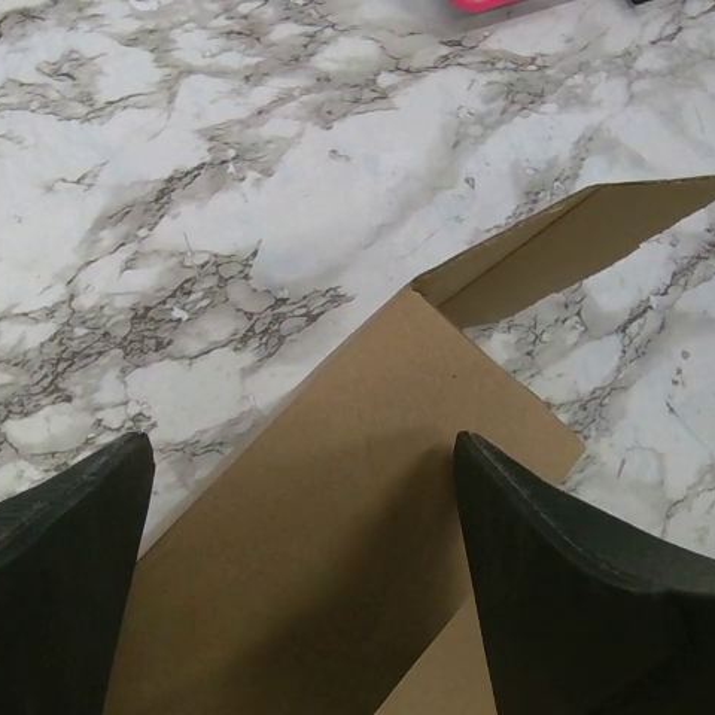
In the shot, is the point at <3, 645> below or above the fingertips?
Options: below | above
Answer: below
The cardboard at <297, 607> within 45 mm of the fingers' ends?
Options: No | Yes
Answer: Yes
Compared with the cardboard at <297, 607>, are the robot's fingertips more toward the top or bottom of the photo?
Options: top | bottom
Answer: top
